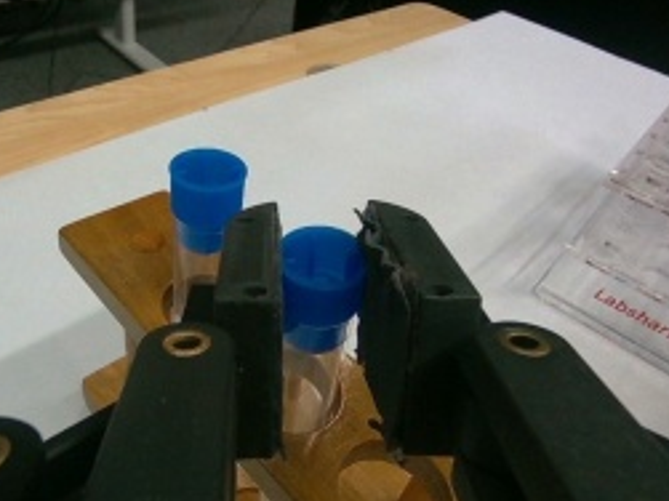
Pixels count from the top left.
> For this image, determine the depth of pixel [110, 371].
About 199mm.
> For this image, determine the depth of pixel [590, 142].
About 436mm.
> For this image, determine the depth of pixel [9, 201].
About 277mm.
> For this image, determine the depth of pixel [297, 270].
About 93mm.
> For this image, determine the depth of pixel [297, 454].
About 106mm.
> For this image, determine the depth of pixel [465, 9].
About 1244mm.
